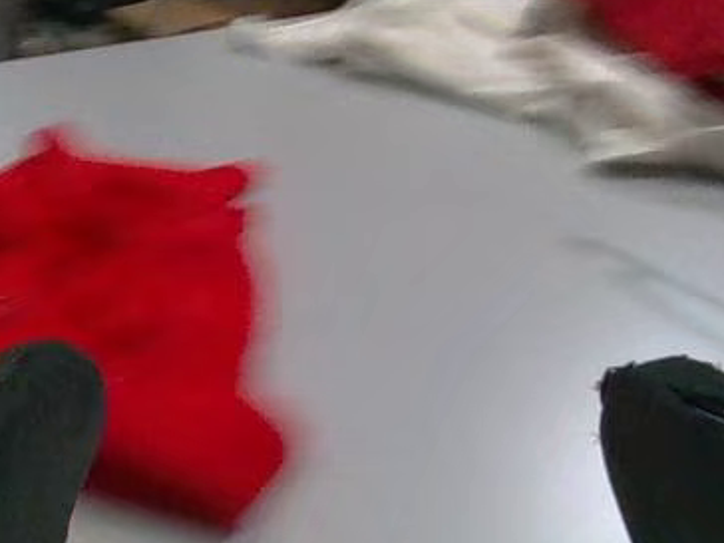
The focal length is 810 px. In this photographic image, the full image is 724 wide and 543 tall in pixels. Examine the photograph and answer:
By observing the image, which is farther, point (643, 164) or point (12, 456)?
point (643, 164)

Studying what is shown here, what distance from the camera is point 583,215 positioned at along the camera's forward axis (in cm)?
42.6

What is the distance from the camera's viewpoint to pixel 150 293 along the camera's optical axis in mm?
306

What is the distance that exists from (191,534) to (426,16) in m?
0.578

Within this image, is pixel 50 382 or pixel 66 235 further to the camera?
pixel 66 235

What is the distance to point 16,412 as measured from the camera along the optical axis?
0.240ft

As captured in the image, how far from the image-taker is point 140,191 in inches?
16.33

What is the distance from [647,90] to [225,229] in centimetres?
28.2

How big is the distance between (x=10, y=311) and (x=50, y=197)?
122mm

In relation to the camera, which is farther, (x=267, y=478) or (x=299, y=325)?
(x=299, y=325)

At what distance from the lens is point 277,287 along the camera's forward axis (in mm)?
357

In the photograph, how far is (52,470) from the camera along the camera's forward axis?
0.267 feet

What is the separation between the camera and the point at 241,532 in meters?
0.227

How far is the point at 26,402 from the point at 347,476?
185mm

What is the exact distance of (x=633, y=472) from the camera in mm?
93

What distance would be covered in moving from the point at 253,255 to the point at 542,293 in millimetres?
129

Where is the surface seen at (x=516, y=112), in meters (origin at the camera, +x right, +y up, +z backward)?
(0.102, 0.105, -0.562)

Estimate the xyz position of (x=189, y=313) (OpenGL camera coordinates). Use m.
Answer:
(-0.065, -0.016, -0.300)

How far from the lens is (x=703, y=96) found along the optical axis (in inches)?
19.44

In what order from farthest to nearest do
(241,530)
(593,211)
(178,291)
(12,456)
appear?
(593,211) > (178,291) > (241,530) > (12,456)

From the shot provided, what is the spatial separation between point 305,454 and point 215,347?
0.052 meters

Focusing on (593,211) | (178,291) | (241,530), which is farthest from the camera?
(593,211)

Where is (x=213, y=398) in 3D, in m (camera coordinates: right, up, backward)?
(-0.046, -0.040, -0.247)
